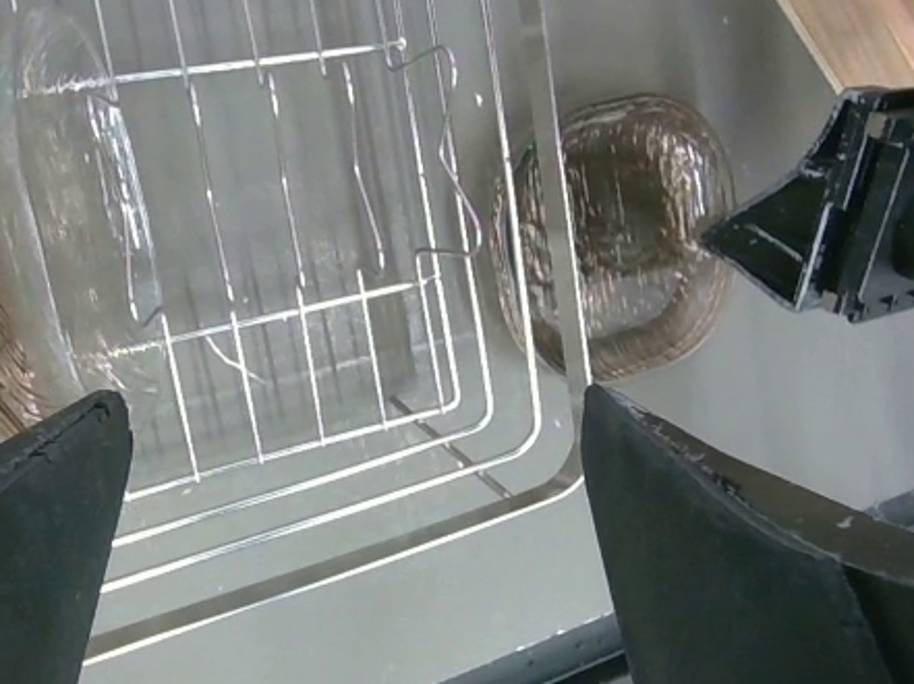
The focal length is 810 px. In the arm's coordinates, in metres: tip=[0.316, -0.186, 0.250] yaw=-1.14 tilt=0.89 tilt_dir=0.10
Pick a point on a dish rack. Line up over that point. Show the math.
Dish rack: pixel (301, 52)
Going straight down, the gripper lands at: (167, 328)
Error right in the image ≈ 0.063 m
Error up in the image ≈ 0.126 m
Image right, in the arm's axes = (cos(yaw), sin(yaw)) = (cos(-1.14), sin(-1.14)) = (0.418, -0.909)
Image up, in the arm's axes = (-sin(yaw), cos(yaw)) = (0.909, 0.418)
Move = error right × image right + error up × image up = 0.063 × (0.418, -0.909) + 0.126 × (0.909, 0.418) = (0.141, -0.005) m
Goal = tip + move = (0.316, -0.186) + (0.141, -0.005) = (0.457, -0.191) m
Length of the move = √(0.141² + (-0.005)²) = 0.141 m
Already lined up (within 0.02 m)? 0.141 ≥ 0.02, so no
